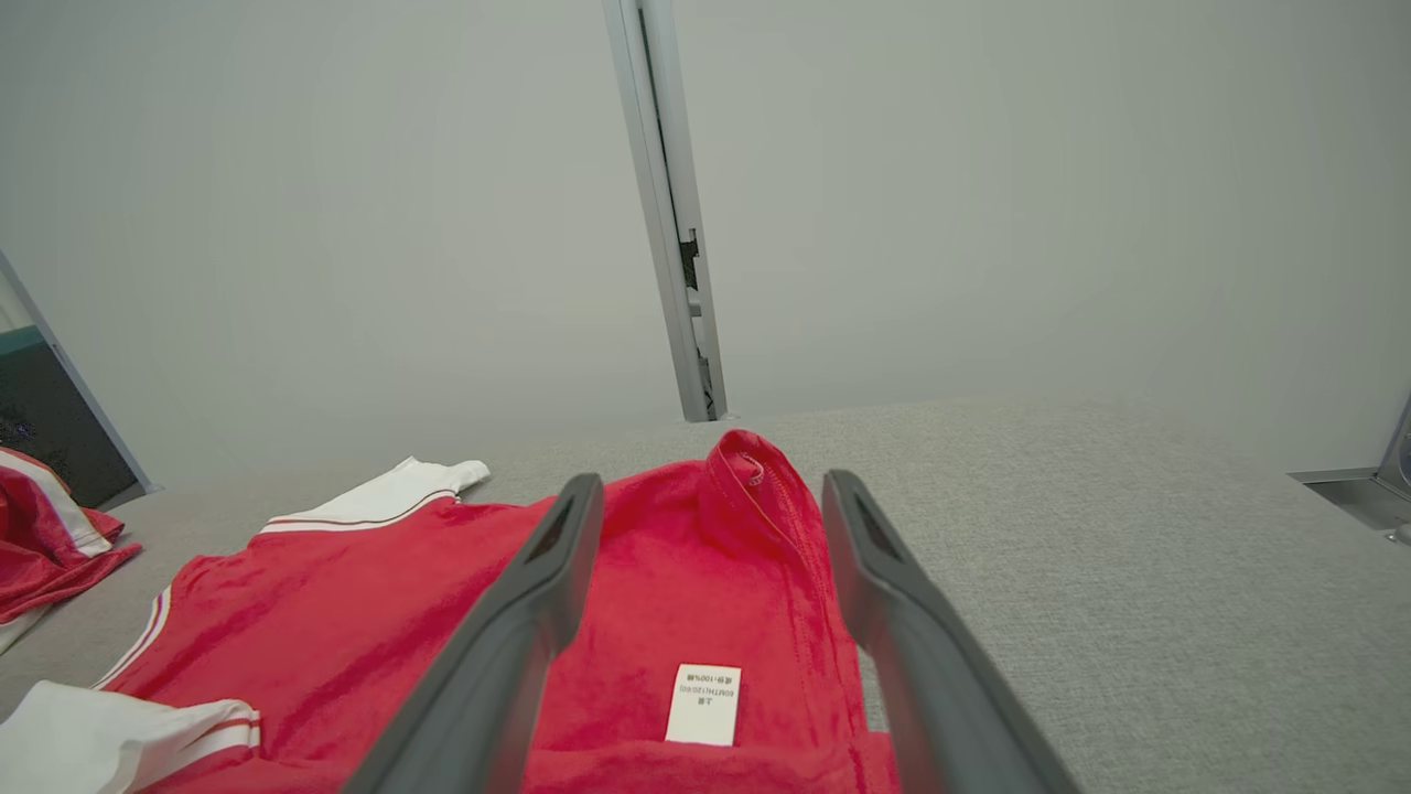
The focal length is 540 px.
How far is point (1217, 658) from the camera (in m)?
0.214
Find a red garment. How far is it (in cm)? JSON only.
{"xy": [301, 626], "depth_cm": 29.9}
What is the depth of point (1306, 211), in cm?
59.8
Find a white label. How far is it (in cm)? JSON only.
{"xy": [708, 685], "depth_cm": 21.5}
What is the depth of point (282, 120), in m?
0.654
